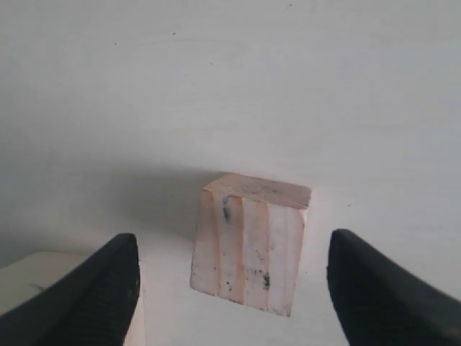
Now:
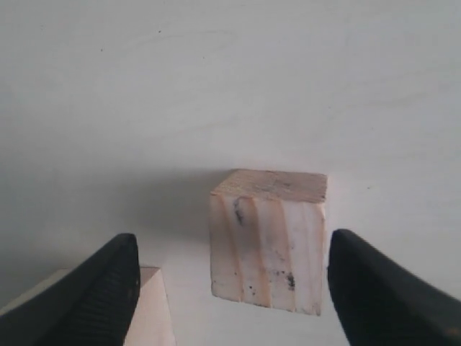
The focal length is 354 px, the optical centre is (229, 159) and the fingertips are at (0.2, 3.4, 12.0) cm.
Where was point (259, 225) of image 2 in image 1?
[244, 224]
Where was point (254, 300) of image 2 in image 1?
[230, 295]
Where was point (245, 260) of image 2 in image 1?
[227, 256]
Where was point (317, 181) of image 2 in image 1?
[302, 192]
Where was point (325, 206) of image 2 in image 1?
[307, 213]
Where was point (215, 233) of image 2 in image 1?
[200, 227]
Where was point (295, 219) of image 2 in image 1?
[278, 222]
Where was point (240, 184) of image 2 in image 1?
[230, 184]
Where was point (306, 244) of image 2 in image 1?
[285, 247]
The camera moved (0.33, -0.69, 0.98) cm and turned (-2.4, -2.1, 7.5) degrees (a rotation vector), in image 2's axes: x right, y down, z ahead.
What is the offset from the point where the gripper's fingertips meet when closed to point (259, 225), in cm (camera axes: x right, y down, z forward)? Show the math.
In image 1: (244, 224)
Lens distortion: small
Without the rotation = (244, 224) rotated by (2.4, 2.1, -7.5) degrees = (264, 206)
Parallax in y = 206 − 225 = -19 px
Pixels from centre = 206 − 159 = 47 px
Depth = (focal length × move down − pixels from centre × move ahead) / parallax = (354 × (-0.69) − 47 × 0.98) / (-19) = (-244.26 − 46.06) / (-19) = -290.32 / (-19) = 15.3 cm
Right of the camera = (x − centre x) × depth / focal length = (259 − 229) × 15.3 / 354 = 1.3 cm
Down from the camera = (y − centre y) × depth / focal length = (225 − 159) × 15.3 / 354 = 2.9 cm
Offset = (right, down, depth) − fingertips = (1.3, 2.9, 15.3) − (0.2, 3.4, 12.0) = (1.1, -0.5, 3.3) cm
Would the fingertips close on that exact spot? no
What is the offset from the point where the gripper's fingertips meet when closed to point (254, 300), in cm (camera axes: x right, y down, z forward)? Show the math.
In image 1: (230, 295)
Lens distortion: small
Without the rotation = (230, 295) rotated by (2.4, 2.1, -7.5) degrees = (259, 276)
Parallax in y = 276 − 300 = -24 px
Pixels from centre = 276 − 159 = 117 px
Depth = (focal length × move down − pixels from centre × move ahead) / parallax = (354 × (-0.69) − 117 × 0.98) / (-24) = (-244.26 − 114.66) / (-24) = -358.92 / (-24) = 15.0 cm
Right of the camera = (x − centre x) × depth / focal length = (254 − 229) × 15.0 / 354 = 1.1 cm
Down from the camera = (y − centre y) × depth / focal length = (300 − 159) × 15.0 / 354 = 6.0 cm
Offset = (right, down, depth) − fingertips = (1.1, 6.0, 15.0) − (0.2, 3.4, 12.0) = (0.9, 2.6, 3.0) cm
Would the fingertips close on that exact spot? no
